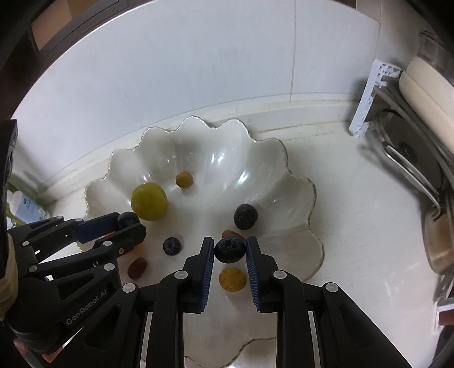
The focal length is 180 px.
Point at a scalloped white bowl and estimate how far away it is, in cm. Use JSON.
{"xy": [234, 169], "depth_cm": 21.9}
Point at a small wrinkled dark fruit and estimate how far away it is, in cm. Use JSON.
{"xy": [230, 248], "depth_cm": 11.4}
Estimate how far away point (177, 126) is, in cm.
25.3
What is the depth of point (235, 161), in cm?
21.6
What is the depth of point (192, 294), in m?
0.07
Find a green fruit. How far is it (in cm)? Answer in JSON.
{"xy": [149, 198], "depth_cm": 19.1}
